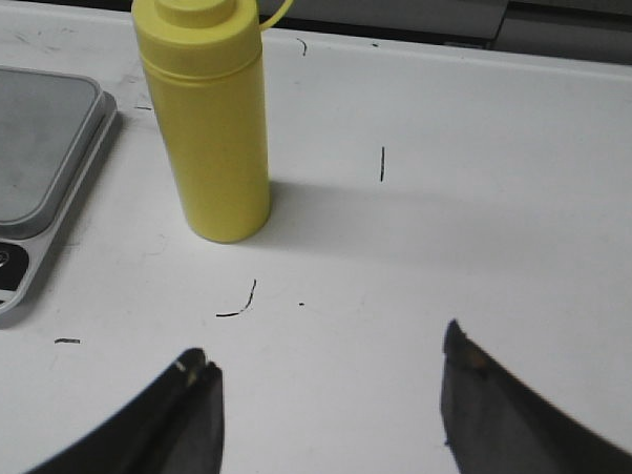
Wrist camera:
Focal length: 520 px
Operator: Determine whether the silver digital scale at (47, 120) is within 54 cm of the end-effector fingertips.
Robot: Yep.
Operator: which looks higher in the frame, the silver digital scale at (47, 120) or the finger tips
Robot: The silver digital scale at (47, 120).
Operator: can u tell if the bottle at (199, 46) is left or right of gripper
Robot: left
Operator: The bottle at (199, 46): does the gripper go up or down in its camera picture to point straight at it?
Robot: up
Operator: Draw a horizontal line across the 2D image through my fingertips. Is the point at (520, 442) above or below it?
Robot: Below.
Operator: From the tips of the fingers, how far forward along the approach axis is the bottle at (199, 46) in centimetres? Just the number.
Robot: 16.2
